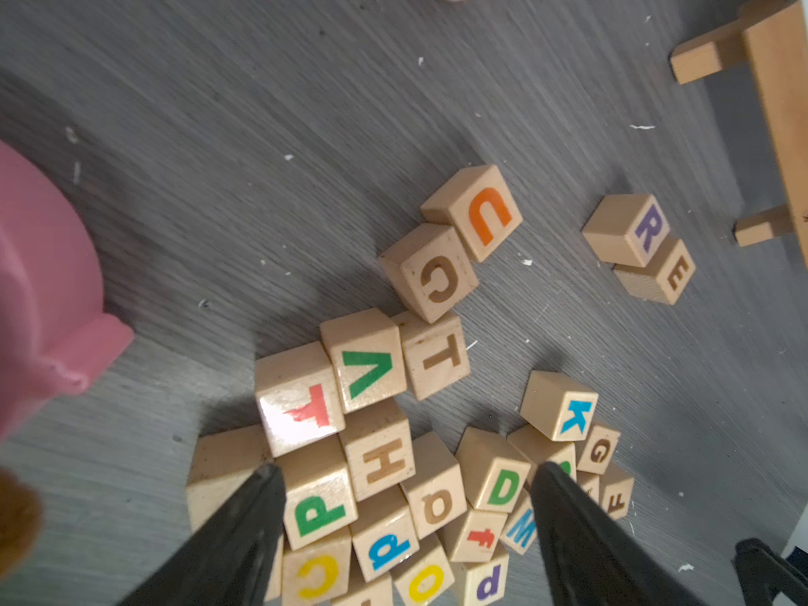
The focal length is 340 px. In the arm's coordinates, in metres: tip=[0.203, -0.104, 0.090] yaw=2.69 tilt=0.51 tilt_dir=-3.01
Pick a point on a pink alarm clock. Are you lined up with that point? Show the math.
Pink alarm clock: pixel (4, 268)
Where the gripper would land: (350, 403)
Gap right in the picture ≈ -0.088 m
Gap up in the picture ≈ 0.057 m
Picture right, in the arm's axes = (cos(yaw), sin(yaw)) = (cos(2.69), sin(2.69)) = (-0.900, 0.436)
Picture up, in the arm's axes = (-sin(yaw), cos(yaw)) = (-0.436, -0.900)
Move = gap right × picture right + gap up × picture up = -0.088 × (-0.900, 0.436) + 0.057 × (-0.436, -0.900) = (0.054, -0.090) m
Goal = tip + move = (0.203, -0.104) + (0.054, -0.090) = (0.257, -0.194) m
Length of the move = √(0.054² + (-0.090)²) = 0.105 m
Lined up (within 0.02 m)? 0.105 ≥ 0.02, so no
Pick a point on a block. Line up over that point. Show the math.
Block: pixel (428, 268)
Where the gripper would land: (350, 403)
Gap right in the picture ≈ 0.035 m
Gap up in the picture ≈ 0.050 m
Picture right, in the arm's axes = (cos(yaw), sin(yaw)) = (cos(2.69), sin(2.69)) = (-0.900, 0.436)
Picture up, in the arm's axes = (-sin(yaw), cos(yaw)) = (-0.436, -0.900)
Move = gap right × picture right + gap up × picture up = 0.035 × (-0.900, 0.436) + 0.050 × (-0.436, -0.900) = (-0.053, -0.030) m
Goal = tip + move = (0.203, -0.104) + (-0.053, -0.030) = (0.150, -0.134) m
Length of the move = √((-0.053)² + (-0.030)²) = 0.061 m
Lined up already (within 0.02 m)? 0.061 ≥ 0.02, so no
